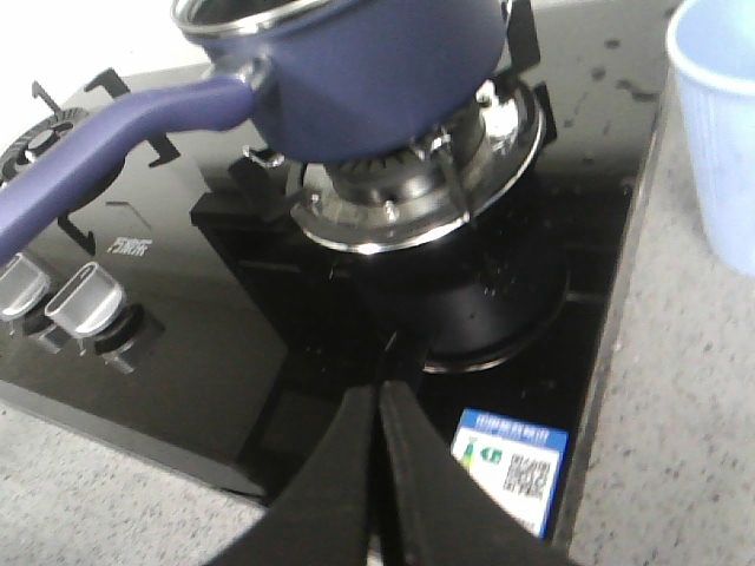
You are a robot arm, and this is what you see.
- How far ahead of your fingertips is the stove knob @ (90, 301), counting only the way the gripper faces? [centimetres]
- 25.7 centimetres
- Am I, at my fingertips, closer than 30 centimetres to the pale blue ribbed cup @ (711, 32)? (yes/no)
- Yes
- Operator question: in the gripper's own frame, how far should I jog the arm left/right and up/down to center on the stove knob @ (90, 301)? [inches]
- 7.5 inches to the left; 3.3 inches down
